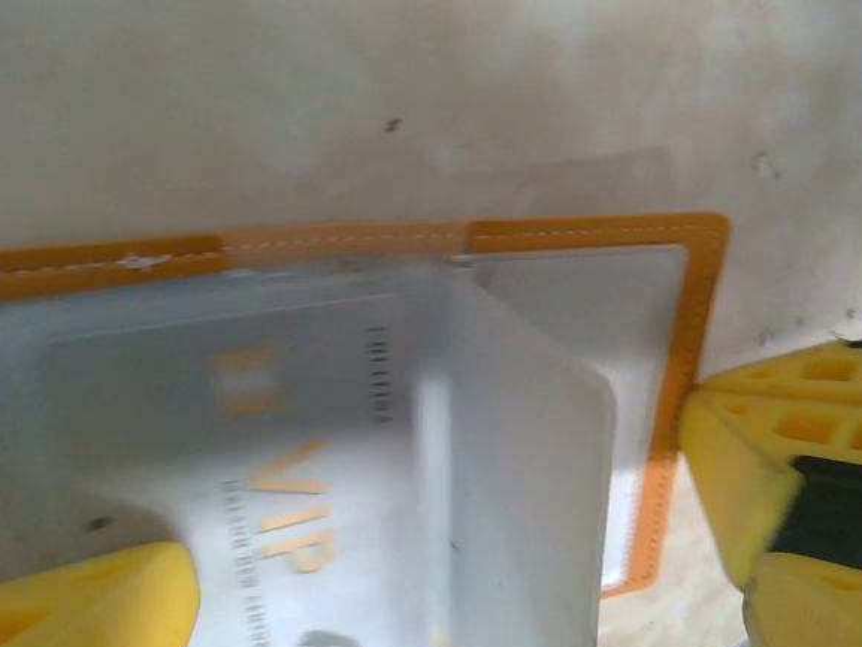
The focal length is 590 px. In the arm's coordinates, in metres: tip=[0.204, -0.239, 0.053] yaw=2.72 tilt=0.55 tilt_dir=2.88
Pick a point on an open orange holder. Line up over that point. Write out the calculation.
Open orange holder: pixel (701, 247)
Going straight down, the gripper lands at: (404, 500)
Gap right in the image ≈ 0.077 m
Gap up in the image ≈ 0.042 m
Image right, in the arm's axes = (cos(yaw), sin(yaw)) = (cos(2.72), sin(2.72)) = (-0.912, 0.409)
Image up, in the arm's axes = (-sin(yaw), cos(yaw)) = (-0.409, -0.912)
Move = gap right × image right + gap up × image up = 0.077 × (-0.912, 0.409) + 0.042 × (-0.409, -0.912) = (-0.087, -0.007) m
Target = tip + move = (0.204, -0.239) + (-0.087, -0.007) = (0.117, -0.246) m
Length of the move = √((-0.087)² + (-0.007)²) = 0.087 m
Lined up already (within 0.02 m)? 0.087 ≥ 0.02, so no
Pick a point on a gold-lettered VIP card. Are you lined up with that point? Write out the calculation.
Gold-lettered VIP card: pixel (298, 493)
Going straight down, the gripper lands at: (404, 500)
Gap right in the image ≈ -0.019 m
Gap up in the image ≈ 0.007 m
Image right, in the arm's axes = (cos(yaw), sin(yaw)) = (cos(2.72), sin(2.72)) = (-0.912, 0.409)
Image up, in the arm's axes = (-sin(yaw), cos(yaw)) = (-0.409, -0.912)
Move = gap right × image right + gap up × image up = -0.019 × (-0.912, 0.409) + 0.007 × (-0.409, -0.912) = (0.014, -0.014) m
Target = tip + move = (0.204, -0.239) + (0.014, -0.014) = (0.218, -0.253) m
Length of the move = √(0.014² + (-0.014)²) = 0.01980 m
Lined up (within 0.02 m)? 0.01980 < 0.02, so yes
